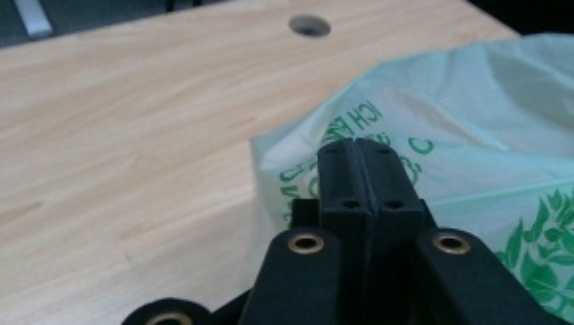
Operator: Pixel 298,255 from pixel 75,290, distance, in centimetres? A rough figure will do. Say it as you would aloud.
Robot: Twenty-four centimetres
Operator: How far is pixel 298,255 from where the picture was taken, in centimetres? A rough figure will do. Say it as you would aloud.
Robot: Seven centimetres
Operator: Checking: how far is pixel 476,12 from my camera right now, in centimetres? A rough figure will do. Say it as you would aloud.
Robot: Fifty-seven centimetres
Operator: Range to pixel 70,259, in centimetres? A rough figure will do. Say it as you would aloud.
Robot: Twenty-eight centimetres
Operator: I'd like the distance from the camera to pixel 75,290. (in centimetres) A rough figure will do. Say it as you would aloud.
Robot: Twenty-seven centimetres
